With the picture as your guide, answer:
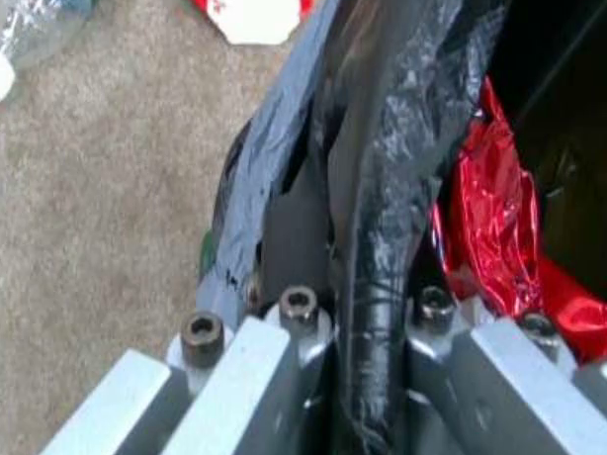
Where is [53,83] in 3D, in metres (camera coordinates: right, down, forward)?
(-0.210, -0.091, 0.395)

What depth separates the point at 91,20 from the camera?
42.3 centimetres

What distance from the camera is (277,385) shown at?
8.1 centimetres

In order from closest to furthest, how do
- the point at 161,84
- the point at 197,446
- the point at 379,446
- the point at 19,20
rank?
the point at 197,446 < the point at 379,446 < the point at 19,20 < the point at 161,84

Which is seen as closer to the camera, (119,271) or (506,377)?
(506,377)

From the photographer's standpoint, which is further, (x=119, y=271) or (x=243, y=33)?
(x=243, y=33)

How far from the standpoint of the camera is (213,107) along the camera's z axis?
0.467 metres

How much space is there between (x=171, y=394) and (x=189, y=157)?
37.8 centimetres

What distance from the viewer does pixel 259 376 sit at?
0.078m

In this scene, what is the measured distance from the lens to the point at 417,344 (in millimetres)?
94

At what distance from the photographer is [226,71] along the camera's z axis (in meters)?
0.484

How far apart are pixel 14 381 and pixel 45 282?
5.6 centimetres

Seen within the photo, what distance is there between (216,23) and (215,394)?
43.3 cm

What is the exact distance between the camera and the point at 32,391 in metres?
0.341

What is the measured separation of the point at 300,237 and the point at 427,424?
0.040m

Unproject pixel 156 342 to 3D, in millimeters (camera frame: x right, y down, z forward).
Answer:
(-120, 70, 395)

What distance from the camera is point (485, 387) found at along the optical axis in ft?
0.267

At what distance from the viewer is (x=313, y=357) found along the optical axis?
0.304 feet

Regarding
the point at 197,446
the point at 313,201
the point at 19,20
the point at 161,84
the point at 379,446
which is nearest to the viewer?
the point at 197,446

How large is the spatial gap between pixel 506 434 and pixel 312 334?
0.036 m

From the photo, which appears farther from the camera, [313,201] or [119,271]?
[119,271]

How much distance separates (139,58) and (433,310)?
40.8 centimetres

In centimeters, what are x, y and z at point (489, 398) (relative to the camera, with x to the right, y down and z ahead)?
(3.0, 2.1, 8.1)
